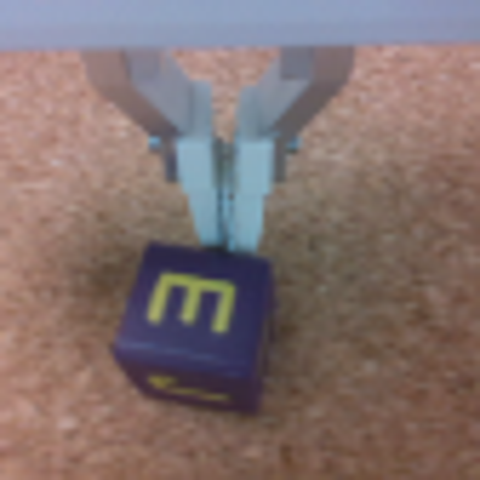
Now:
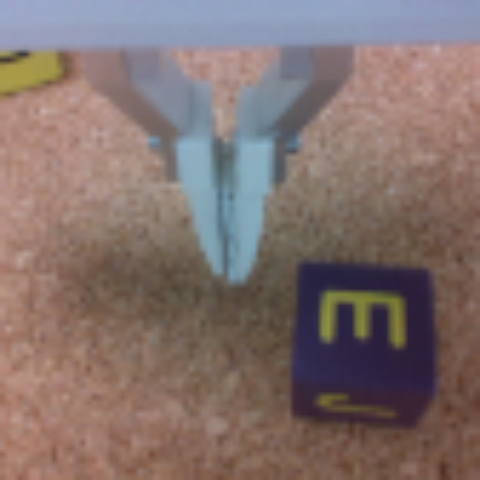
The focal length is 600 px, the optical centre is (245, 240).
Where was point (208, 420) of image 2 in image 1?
[59, 417]
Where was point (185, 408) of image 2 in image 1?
[36, 407]
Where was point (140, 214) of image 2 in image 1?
[6, 216]
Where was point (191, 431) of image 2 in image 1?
[41, 429]
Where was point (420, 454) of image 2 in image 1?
[264, 437]
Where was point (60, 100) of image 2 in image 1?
out of view
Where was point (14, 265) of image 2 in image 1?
out of view
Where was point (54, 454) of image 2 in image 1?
out of view
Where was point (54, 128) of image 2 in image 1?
out of view
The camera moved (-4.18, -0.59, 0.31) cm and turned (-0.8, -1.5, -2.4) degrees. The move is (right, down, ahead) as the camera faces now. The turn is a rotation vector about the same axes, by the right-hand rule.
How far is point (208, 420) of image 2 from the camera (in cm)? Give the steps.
Match in image 1: (59, 417)
Lens distortion: small
Corrected for the turn = (59, 417) rotated by (0.8, 1.5, 2.4) degrees = (70, 399)
Shift in x = 70 − 208 = -138 px
Pixels from centre = 70 − 245 = -175 px
Depth = (focal length × move right − pixels from centre × move ahead) ÷ shift = (600 × (-4.18) − (-175) × 0.31) ÷ (-138) = (-2508 − (-54.25)) ÷ (-138) = -2453.75 ÷ (-138) = 17.8 cm
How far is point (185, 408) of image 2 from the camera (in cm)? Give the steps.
Match in image 1: (36, 407)
Lens distortion: small
Corrected for the turn = (36, 407) rotated by (0.8, 1.5, 2.4) degrees = (48, 388)
Shift in x = 48 − 185 = -137 px
Pixels from centre = 48 − 245 = -197 px
Depth = (focal length × move right − pixels from centre × move ahead) ÷ shift = (600 × (-4.18) − (-197) × 0.31) ÷ (-137) = (-2508 − (-61.07)) ÷ (-137) = -2446.93 ÷ (-137) = 17.9 cm
